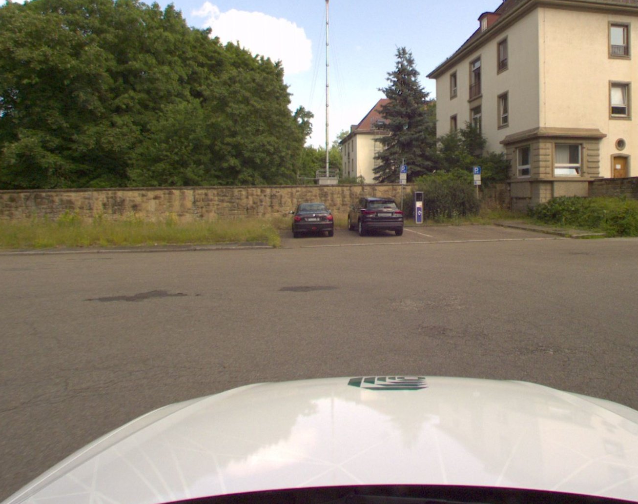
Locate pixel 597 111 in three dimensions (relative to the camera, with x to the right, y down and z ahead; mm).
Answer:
(15832, -7777, 24338)

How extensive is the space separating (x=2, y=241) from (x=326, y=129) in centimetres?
4029

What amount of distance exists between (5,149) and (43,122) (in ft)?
13.3

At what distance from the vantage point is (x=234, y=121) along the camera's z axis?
4179 cm

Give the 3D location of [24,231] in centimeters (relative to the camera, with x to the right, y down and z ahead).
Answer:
(-1036, -87, 1852)

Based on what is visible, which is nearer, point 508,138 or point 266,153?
point 508,138

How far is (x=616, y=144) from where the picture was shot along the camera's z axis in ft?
80.9

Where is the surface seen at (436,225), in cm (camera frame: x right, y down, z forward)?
(607, -133, 2344)

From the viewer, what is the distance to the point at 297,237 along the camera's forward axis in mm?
19316

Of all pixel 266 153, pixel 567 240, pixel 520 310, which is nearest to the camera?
pixel 520 310

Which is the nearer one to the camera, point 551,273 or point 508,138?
point 551,273

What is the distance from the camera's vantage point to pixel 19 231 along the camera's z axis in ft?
60.7

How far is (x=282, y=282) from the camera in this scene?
27.6ft

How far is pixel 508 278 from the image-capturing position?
26.6 ft

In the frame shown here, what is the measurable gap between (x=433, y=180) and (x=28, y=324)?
71.9 feet

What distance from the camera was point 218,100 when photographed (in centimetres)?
3546

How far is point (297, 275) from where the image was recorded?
29.7 ft

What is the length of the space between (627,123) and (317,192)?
18285 mm

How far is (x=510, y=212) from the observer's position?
25.7 m

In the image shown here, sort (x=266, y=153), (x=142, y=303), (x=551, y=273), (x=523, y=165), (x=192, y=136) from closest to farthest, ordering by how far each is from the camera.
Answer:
1. (x=142, y=303)
2. (x=551, y=273)
3. (x=523, y=165)
4. (x=192, y=136)
5. (x=266, y=153)

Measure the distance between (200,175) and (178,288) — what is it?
1126 inches

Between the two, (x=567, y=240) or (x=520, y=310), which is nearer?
(x=520, y=310)

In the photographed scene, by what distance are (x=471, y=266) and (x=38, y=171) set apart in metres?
37.3
